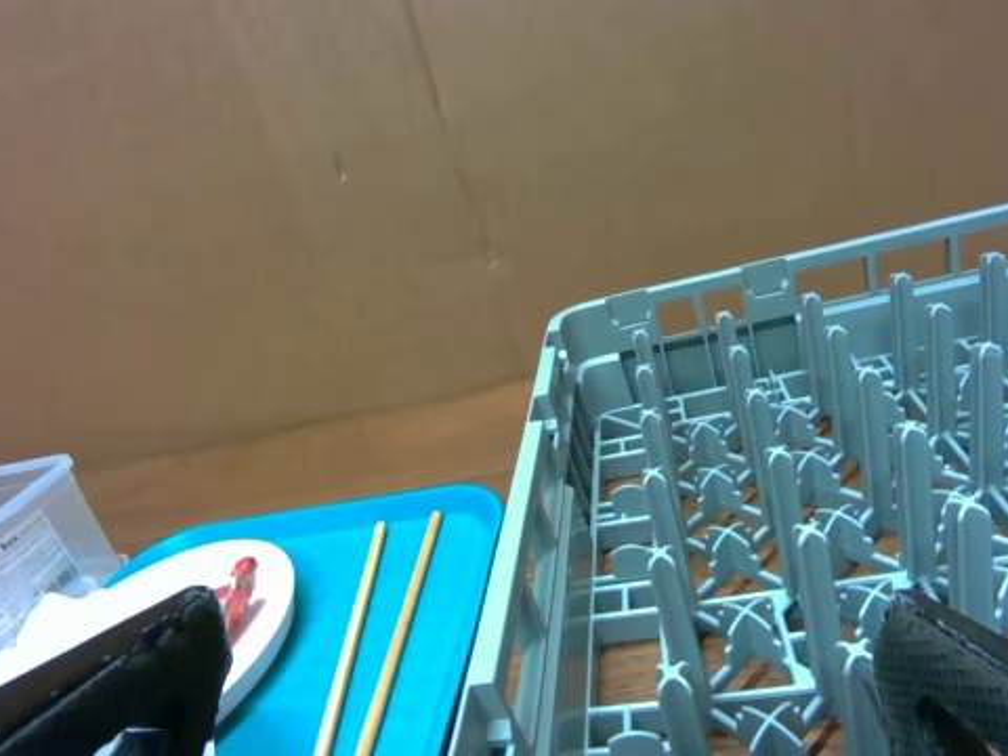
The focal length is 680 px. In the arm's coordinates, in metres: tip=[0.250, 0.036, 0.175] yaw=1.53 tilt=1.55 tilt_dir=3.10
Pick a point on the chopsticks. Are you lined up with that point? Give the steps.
Chopsticks: pixel (395, 656)
Where the gripper would land if lowered vertically: below the picture
Offset right in the picture ≈ -0.136 m
Offset up in the picture ≈ 0.187 m
Picture right, in the arm's axes = (cos(yaw), sin(yaw)) = (cos(1.53), sin(1.53)) = (0.041, 0.999)
Picture up, in the arm's axes = (-sin(yaw), cos(yaw)) = (-0.999, 0.041)
Move = offset right × picture right + offset up × picture up = -0.136 × (0.041, 0.999) + 0.187 × (-0.999, 0.041) = (-0.192, -0.128) m
Goal = tip + move = (0.250, 0.036) + (-0.192, -0.128) = (0.058, -0.092) m
Length of the move = √((-0.192)² + (-0.128)²) = 0.231 m
Lined up (within 0.02 m)? 0.231 ≥ 0.02, so no
